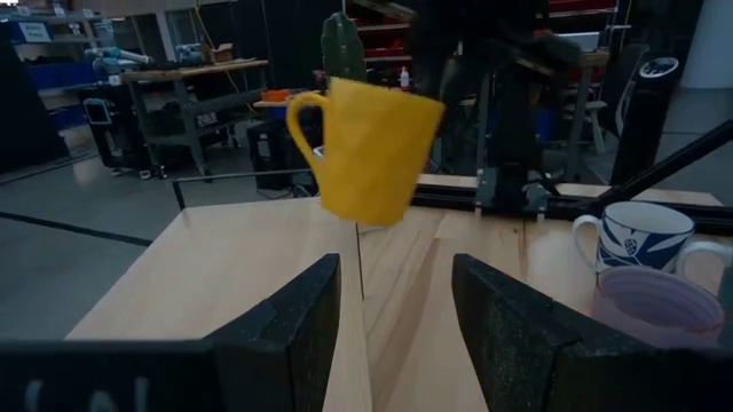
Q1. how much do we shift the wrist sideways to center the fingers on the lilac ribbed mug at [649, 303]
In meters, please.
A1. About 0.241 m to the right.

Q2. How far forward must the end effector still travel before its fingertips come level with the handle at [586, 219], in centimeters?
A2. Estimated 32.4 cm.

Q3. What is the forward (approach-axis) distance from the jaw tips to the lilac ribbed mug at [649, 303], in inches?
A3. 7.2 in along the approach axis.

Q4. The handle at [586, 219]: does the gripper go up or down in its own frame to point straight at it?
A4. The gripper should go down.

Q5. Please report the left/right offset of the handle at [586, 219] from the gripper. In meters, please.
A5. Something like 0.255 m to the right.

